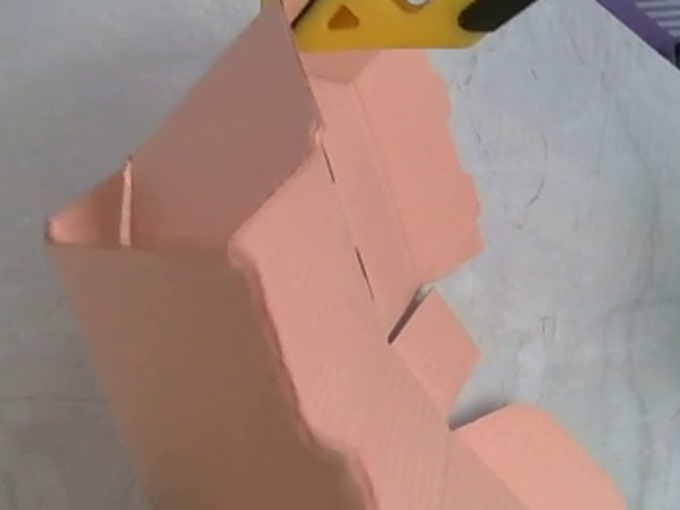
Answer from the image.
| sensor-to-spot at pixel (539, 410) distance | 0.32 m |
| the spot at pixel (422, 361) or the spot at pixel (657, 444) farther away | the spot at pixel (657, 444) |
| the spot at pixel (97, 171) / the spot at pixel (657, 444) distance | 0.28 m |
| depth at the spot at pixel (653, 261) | 0.44 m |
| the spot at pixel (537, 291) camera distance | 0.37 m |
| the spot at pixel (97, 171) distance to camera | 0.27 m |
